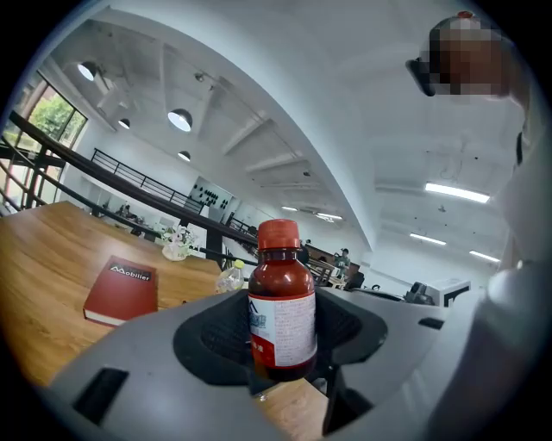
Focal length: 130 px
(1) i need the depth for the bottle seen at <282, 302>
(in m) Tell me briefly.
Solution: 0.07 m from the camera.
(2) When you look at this photo, can you tell me which of the two, the spot at <231, 150> or the spot at <373, 130>, is positioned farther away from the camera that took it? Answer in a sentence.
Solution: The spot at <231, 150> is farther.
(3) Report the depth difference of the spot at <366, 230> with respect to the spot at <241, 323>. (in m) Tell me briefly.
Solution: Approximately 2.86 m.
(4) I need to know which is nearer the camera, the spot at <357, 210> or the spot at <268, 319>. Tell me briefly.
Solution: The spot at <268, 319>.
(5) dist the spot at <377, 181> to the bottle seen at <282, 302> (m)? Tell me briefly.
Solution: About 3.87 m apart.
